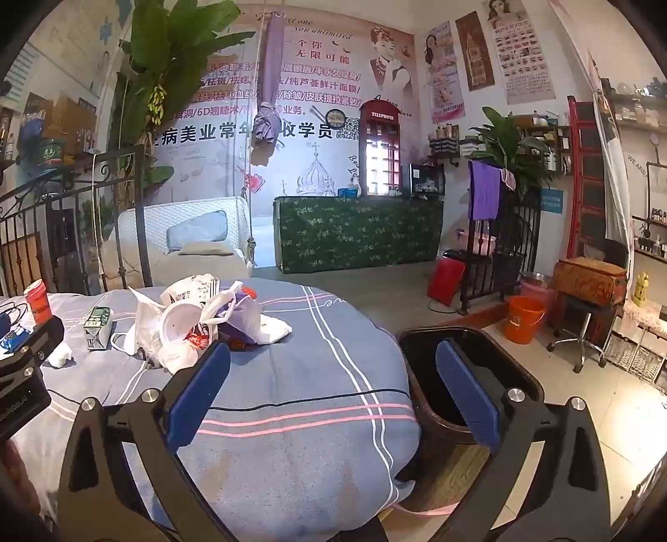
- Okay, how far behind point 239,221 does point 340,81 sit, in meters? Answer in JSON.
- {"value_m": 0.60}
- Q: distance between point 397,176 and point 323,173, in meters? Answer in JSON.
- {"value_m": 0.90}
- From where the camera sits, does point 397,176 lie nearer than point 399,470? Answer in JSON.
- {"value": false}
